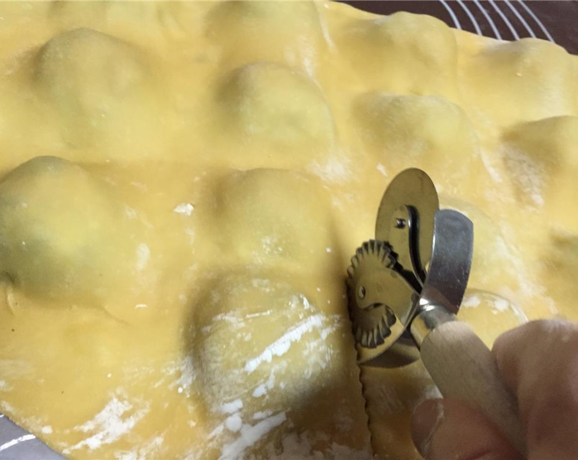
**To grasp the wooden handle, what opening width is needed in centimetres?**
1.8 cm

**Depth reading at the wooden handle in centimetres?**
26.0 cm

**Measure longest side of the fluted cutting wheel located at (364,297). I need it in centimetres.**
3.8 cm

**Say how far the ravioli cutter located at (425,300) is from the fluted cutting wheel located at (364,297). I need it in centimetres.**
3.5 cm

